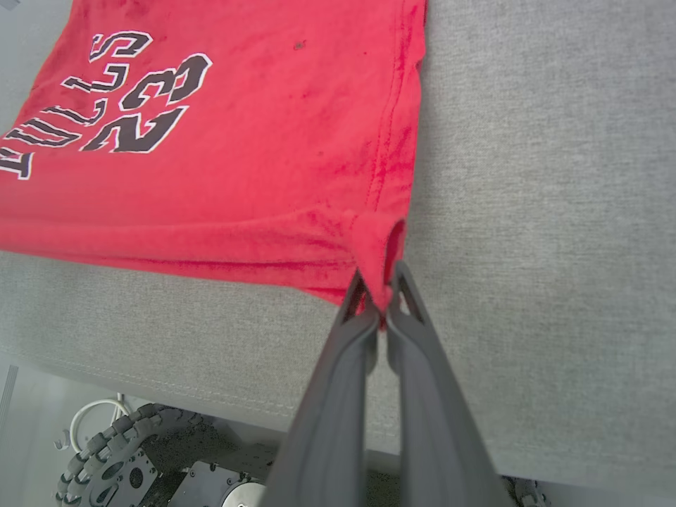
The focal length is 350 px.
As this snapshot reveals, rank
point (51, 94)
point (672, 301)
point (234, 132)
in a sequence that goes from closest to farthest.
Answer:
point (672, 301)
point (234, 132)
point (51, 94)

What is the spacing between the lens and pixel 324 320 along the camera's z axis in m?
0.191

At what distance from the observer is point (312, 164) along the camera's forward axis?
0.182 metres

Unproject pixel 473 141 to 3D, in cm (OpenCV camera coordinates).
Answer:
(6.7, -5.6, 16.4)

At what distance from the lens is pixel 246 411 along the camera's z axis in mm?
210

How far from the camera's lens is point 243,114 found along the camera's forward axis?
0.208 m

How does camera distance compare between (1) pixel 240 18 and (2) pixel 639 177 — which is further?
(1) pixel 240 18

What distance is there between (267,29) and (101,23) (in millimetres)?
180

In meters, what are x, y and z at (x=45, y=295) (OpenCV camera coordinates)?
(-0.239, 0.034, 0.301)

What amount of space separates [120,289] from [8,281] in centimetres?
14.7

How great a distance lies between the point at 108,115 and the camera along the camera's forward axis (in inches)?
10.19

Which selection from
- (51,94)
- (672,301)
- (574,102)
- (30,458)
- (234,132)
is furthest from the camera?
(30,458)

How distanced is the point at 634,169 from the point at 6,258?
1.534 feet

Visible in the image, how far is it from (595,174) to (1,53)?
65.5 centimetres

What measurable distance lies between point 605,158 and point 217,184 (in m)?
0.193

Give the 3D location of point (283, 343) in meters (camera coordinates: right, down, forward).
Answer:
(-0.032, 0.053, 0.208)

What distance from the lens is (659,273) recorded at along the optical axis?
12.8 centimetres

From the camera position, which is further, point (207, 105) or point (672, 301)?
point (207, 105)

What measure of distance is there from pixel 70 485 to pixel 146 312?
0.472m

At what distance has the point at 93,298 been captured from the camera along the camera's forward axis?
0.277 m

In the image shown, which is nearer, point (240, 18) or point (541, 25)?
point (541, 25)

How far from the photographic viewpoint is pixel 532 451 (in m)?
0.140

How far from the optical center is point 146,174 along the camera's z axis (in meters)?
0.215
